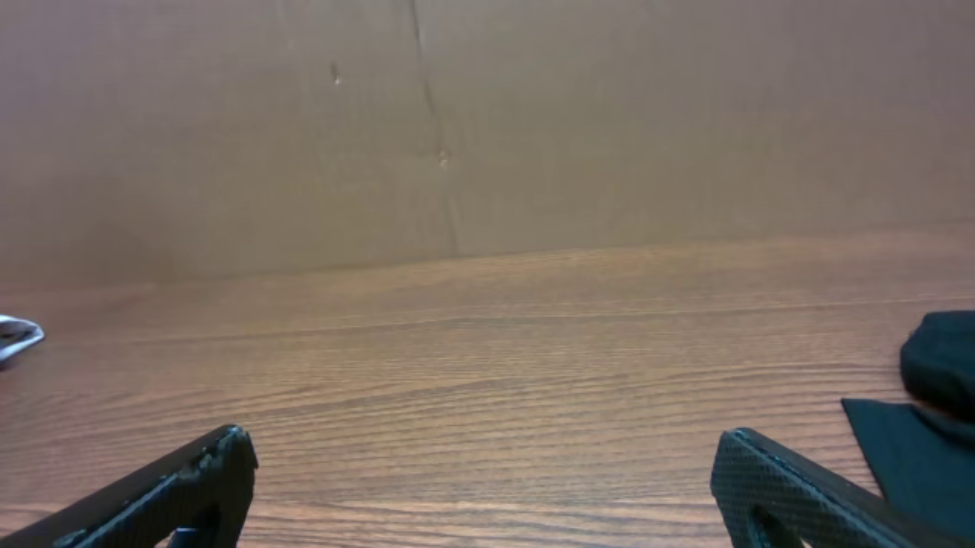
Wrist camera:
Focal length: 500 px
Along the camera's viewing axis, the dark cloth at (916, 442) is 29.9 centimetres out.
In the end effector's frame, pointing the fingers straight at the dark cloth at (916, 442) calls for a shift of 26.3 centimetres right and 14.8 centimetres down.
